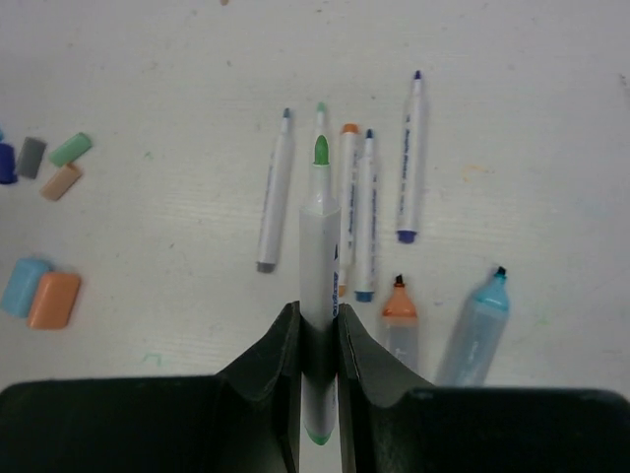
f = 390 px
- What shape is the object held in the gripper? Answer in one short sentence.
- It is long and thin, like a cylinder, with a narrower pointed tip.
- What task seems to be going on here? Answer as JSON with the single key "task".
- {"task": "picking up or sorting markers"}
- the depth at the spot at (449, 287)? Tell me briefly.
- Somewhere near 246 millimeters.
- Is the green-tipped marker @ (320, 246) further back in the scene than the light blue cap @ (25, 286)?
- no
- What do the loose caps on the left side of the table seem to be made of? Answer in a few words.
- Coloured plastic
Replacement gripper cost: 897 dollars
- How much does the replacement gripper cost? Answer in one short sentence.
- The replacement gripper costs 897 dollars.
